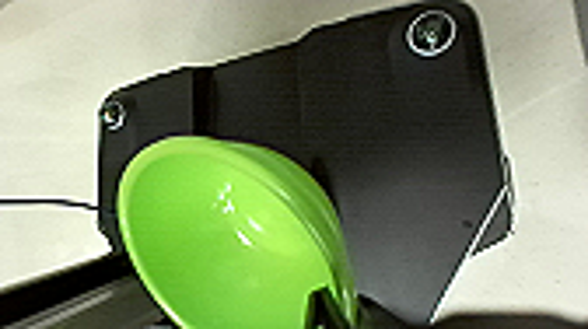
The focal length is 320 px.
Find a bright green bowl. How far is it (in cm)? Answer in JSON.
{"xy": [218, 236], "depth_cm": 18.4}
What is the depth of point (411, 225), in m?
0.382
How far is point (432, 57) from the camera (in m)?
0.387
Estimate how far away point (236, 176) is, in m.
0.171
